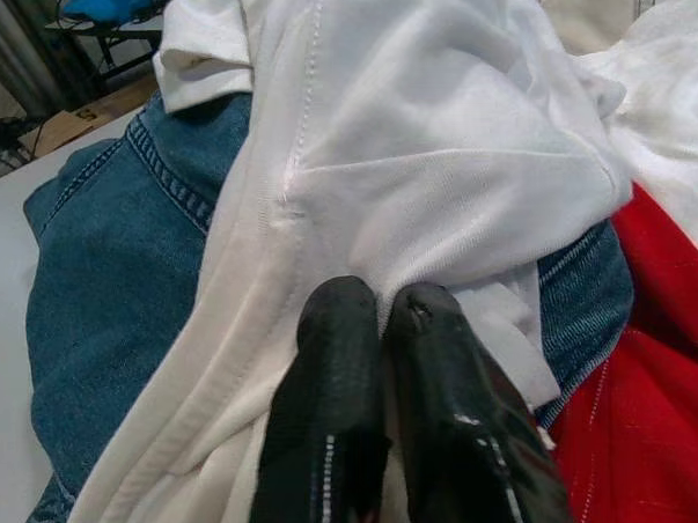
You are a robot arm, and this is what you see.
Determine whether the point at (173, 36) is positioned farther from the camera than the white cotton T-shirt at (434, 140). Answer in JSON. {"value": true}
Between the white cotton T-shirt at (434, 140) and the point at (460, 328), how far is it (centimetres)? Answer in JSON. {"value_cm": 4.8}
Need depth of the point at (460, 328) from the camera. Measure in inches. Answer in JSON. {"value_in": 3.2}
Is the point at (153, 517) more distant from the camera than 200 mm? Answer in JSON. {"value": false}
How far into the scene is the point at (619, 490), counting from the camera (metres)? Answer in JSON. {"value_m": 0.108}
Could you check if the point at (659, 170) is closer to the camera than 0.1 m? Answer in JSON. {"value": false}
